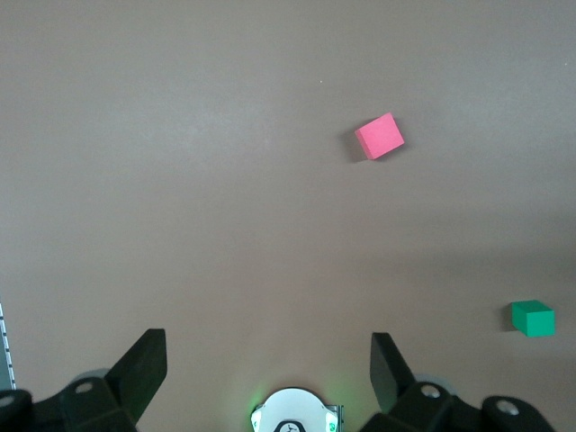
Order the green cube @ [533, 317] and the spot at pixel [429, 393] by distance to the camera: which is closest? The closer one is the spot at pixel [429, 393].
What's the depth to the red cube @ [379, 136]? 60.0 cm from the camera.
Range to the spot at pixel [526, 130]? It's about 63.8 cm away.
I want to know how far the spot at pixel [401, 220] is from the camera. I'd say 68.1 cm.
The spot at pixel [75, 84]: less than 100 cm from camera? yes
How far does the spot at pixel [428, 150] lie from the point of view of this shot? I'd say 65.6 cm.
